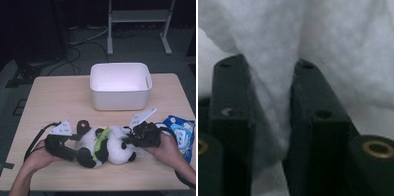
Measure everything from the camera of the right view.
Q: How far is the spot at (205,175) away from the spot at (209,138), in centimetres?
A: about 1cm
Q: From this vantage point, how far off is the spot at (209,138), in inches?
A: about 3in
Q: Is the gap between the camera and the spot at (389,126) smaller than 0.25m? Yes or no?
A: yes
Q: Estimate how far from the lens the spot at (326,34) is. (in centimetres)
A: about 10cm
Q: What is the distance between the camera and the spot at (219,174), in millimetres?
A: about 61mm
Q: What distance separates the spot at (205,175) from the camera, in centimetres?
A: about 6cm
